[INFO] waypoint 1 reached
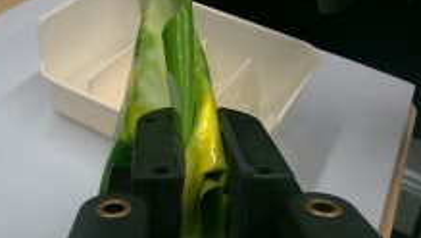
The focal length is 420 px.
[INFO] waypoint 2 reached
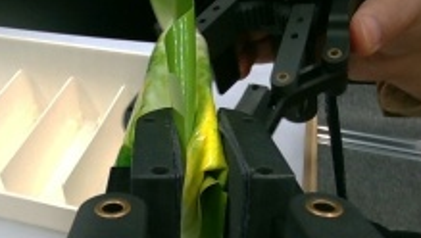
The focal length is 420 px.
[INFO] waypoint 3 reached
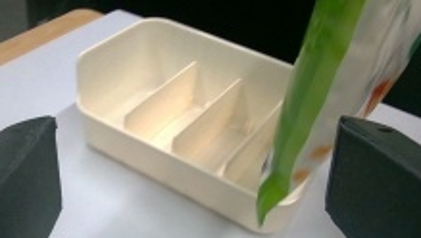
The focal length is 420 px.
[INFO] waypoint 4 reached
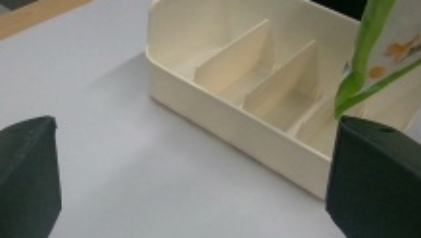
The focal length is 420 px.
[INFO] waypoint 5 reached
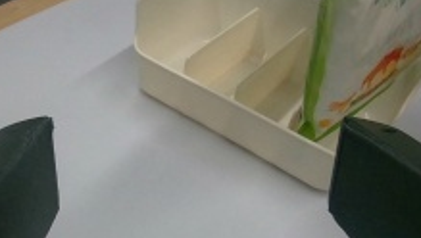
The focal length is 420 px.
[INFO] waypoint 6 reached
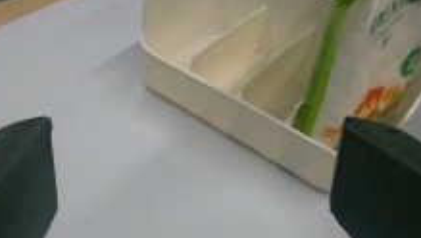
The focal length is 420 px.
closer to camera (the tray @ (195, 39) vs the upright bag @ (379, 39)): the upright bag
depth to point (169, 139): 14.4 in
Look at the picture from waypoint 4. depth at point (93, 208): 12.2 in
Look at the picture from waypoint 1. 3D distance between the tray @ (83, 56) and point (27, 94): 2.8 in
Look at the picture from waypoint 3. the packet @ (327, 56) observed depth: 7.4 in
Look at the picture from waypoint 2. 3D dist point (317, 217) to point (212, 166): 1.1 in
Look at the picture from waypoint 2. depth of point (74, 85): 14.9 in
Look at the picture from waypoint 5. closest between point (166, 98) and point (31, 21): point (166, 98)
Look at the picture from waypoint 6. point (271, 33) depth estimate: 17.7 in
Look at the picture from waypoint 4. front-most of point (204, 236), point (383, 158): point (383, 158)
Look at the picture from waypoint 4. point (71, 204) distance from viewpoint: 12.1 in
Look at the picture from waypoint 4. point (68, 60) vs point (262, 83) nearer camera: point (262, 83)
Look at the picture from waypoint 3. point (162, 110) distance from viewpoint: 16.9 in
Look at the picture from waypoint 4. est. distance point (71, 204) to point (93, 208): 0.7 in
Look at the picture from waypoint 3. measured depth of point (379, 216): 3.4 in
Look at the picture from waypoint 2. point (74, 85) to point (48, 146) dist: 2.5 in
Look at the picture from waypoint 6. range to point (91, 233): 11.1 in
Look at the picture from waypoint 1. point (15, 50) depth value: 19.2 in
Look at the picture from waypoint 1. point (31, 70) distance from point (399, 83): 17.5 in
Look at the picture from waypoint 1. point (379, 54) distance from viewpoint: 38.3 in
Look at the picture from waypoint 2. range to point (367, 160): 50.4 in
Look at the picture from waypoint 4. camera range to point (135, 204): 12.6 in
